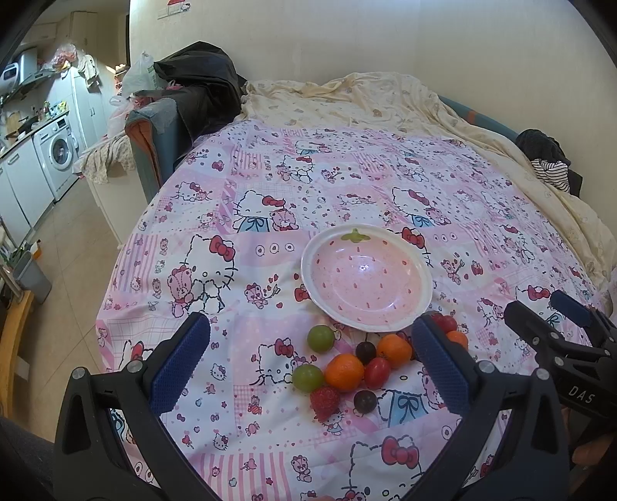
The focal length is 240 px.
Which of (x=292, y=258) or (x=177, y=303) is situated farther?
(x=292, y=258)

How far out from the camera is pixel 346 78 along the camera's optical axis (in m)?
1.18

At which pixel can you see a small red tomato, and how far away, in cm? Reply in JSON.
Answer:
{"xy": [377, 372], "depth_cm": 21.6}

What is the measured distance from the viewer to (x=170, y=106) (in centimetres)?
43.4

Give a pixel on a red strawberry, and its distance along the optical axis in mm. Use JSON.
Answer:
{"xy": [325, 399], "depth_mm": 195}

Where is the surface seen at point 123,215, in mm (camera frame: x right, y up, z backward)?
(-707, 121, -694)

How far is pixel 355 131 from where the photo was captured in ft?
2.73

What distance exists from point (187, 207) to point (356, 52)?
1.59 meters

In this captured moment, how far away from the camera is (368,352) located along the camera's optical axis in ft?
0.81

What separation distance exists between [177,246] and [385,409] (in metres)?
0.34

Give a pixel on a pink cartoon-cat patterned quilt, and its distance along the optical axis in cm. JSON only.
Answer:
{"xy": [270, 162], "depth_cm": 55.0}

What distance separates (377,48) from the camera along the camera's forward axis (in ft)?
3.89

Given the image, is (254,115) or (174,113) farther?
(254,115)

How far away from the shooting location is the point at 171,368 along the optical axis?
0.07 meters

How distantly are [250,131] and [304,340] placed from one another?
627 mm

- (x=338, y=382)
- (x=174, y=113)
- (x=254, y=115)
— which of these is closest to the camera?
(x=338, y=382)

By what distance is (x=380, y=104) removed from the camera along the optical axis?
3.826 feet

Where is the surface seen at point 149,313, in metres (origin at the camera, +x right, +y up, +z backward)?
(-0.203, -0.085, -0.243)

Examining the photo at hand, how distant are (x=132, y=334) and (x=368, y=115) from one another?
127.9 centimetres

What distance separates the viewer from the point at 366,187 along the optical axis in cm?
51.8
